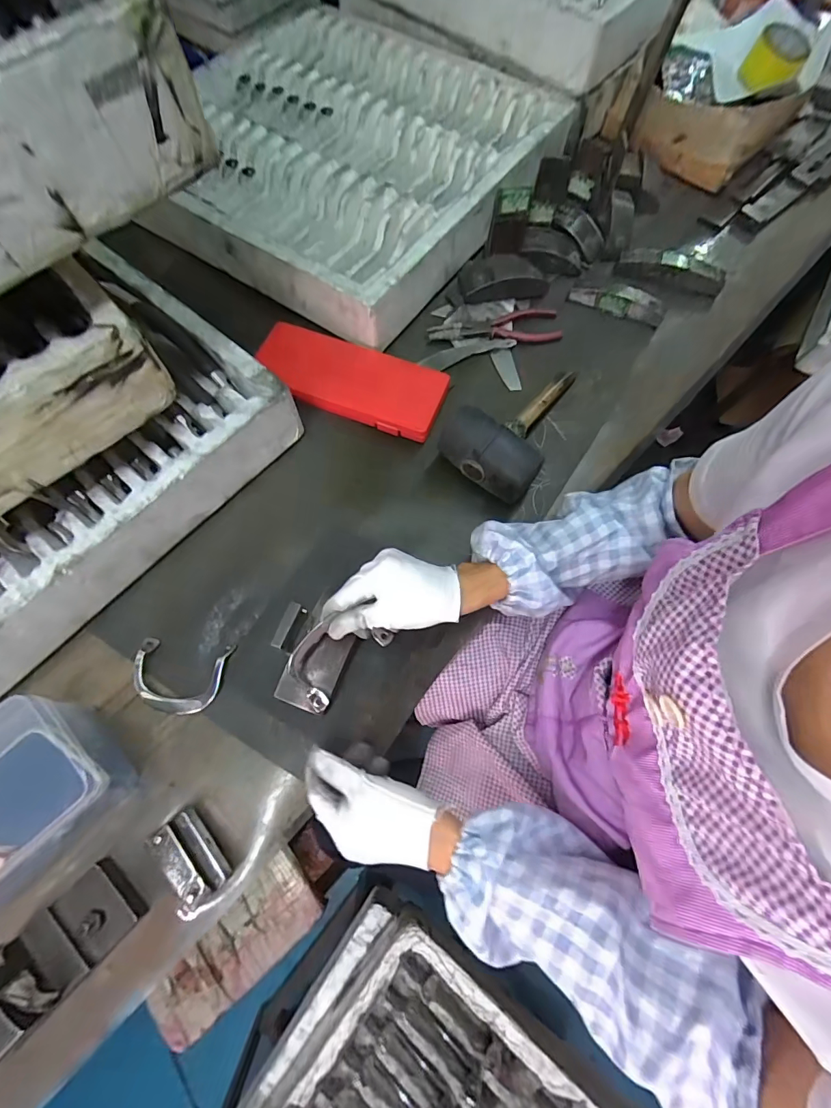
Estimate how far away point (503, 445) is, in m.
0.49
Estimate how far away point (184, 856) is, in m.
0.37
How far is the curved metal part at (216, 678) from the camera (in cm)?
45.5
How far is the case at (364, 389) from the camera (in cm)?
57.5
